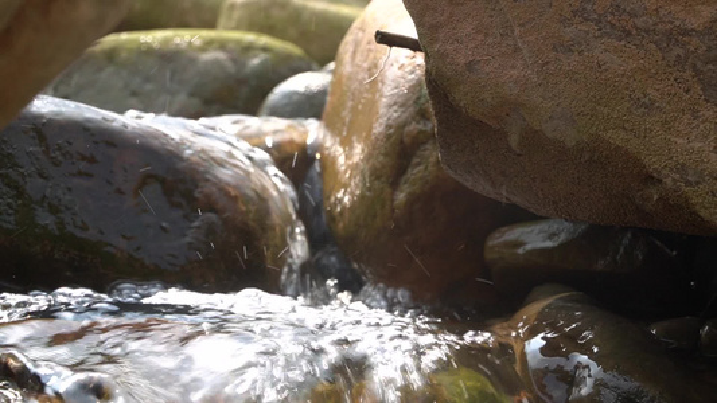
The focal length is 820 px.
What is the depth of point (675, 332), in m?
3.361
